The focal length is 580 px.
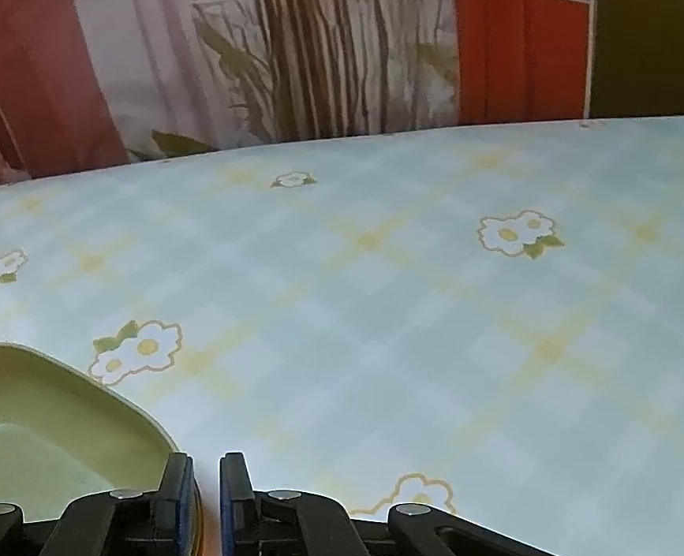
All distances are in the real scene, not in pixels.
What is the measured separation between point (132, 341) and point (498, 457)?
0.578 ft

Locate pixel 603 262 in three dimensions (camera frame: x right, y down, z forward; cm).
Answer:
(13.7, -1.0, 29.1)

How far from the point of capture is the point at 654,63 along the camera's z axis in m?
0.410

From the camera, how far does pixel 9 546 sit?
6.9 cm

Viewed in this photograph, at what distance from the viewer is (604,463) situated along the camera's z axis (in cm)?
20.9

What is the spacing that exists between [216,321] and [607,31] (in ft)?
1.170

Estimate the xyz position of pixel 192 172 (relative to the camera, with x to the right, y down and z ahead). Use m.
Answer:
(-0.099, -0.073, 0.394)

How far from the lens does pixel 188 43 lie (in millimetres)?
427

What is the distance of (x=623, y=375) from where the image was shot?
238 mm

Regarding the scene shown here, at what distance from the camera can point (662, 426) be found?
0.217m

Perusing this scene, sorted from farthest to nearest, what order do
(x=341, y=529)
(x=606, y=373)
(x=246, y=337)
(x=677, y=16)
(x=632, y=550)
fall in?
(x=677, y=16) > (x=246, y=337) > (x=606, y=373) > (x=632, y=550) > (x=341, y=529)

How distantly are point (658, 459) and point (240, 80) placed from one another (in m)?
0.387

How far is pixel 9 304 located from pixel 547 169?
0.334 m

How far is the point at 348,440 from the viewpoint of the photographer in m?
0.227

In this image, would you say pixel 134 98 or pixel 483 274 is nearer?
pixel 483 274

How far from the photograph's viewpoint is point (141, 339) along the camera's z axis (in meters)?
0.276

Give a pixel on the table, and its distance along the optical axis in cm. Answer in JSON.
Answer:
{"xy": [469, 330], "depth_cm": 26.5}

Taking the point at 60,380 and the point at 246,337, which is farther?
the point at 246,337
